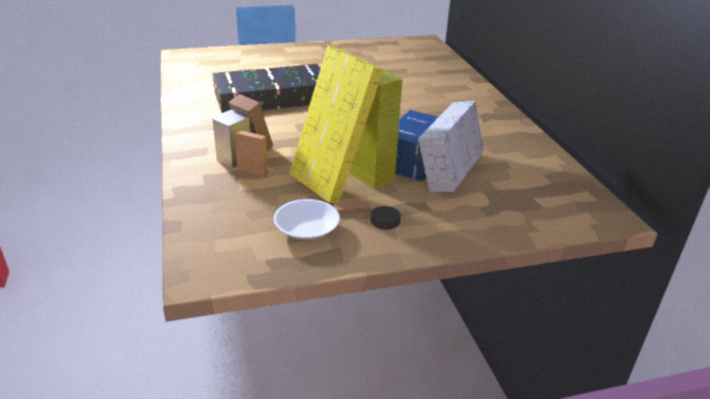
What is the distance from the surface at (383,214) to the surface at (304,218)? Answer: 12.8 cm
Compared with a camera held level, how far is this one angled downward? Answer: 34°
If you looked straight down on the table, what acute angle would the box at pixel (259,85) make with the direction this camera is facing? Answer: 70°
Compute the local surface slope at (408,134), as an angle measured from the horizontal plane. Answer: 1°
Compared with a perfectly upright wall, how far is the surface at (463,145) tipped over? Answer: 18°
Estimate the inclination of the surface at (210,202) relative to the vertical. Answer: 90°
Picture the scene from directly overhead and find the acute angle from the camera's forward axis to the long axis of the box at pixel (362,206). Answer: 76°
